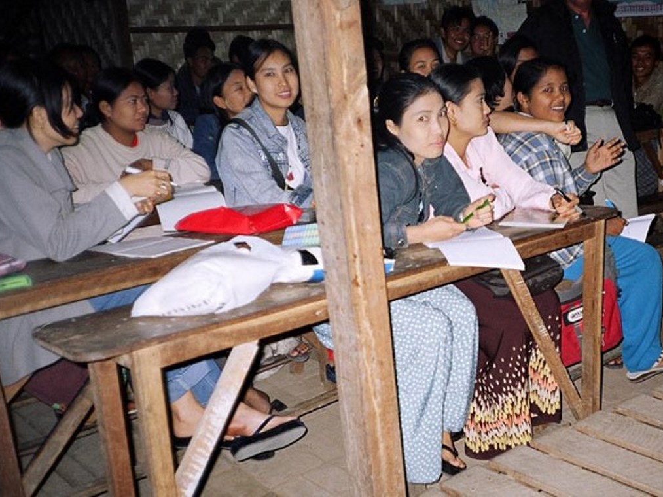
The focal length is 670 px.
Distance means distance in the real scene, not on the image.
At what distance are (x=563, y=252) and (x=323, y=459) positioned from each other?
1324 millimetres

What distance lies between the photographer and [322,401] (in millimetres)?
2840

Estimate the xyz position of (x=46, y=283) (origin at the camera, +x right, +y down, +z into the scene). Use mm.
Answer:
(-827, 101, 1951)

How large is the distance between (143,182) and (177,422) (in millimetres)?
962

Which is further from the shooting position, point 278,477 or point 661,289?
point 661,289

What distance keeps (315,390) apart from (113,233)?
4.95 feet

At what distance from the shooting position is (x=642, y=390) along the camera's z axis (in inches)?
122

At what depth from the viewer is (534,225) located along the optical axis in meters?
2.38

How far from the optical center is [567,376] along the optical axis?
2.54 m

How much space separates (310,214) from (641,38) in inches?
215

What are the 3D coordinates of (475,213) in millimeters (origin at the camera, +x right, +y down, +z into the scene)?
(487, -118, 2278)

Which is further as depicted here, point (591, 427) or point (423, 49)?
point (423, 49)

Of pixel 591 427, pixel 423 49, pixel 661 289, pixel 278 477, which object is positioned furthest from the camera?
pixel 423 49

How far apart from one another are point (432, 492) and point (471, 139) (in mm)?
1632

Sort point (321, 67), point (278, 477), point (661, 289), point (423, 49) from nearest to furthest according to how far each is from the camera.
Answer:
point (321, 67) → point (278, 477) → point (661, 289) → point (423, 49)

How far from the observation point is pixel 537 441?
2038mm

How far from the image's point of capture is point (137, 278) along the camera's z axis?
7.06 ft

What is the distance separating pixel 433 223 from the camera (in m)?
2.23

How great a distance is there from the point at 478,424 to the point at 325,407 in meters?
0.85

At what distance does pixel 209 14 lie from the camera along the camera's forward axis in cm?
636

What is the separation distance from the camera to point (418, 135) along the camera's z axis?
99.8 inches

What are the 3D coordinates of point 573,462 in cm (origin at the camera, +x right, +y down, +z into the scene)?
(69, 61, 192)

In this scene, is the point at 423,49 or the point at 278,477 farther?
the point at 423,49
